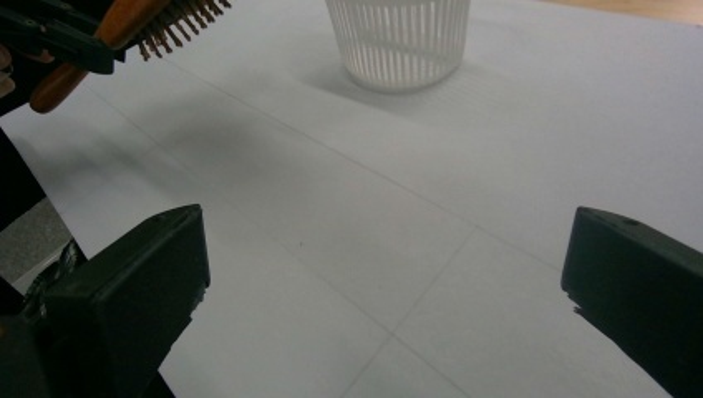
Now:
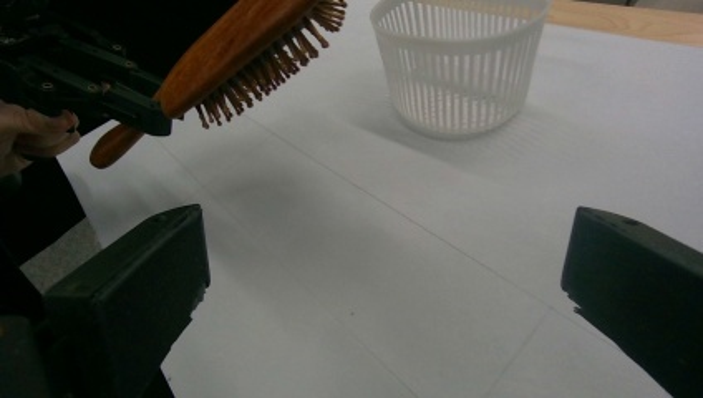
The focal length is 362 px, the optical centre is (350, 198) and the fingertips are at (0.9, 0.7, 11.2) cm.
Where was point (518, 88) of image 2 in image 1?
[455, 45]
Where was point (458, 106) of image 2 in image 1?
[401, 61]
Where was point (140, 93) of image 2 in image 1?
[79, 31]
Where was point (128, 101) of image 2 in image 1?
[68, 37]
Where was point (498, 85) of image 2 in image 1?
[436, 42]
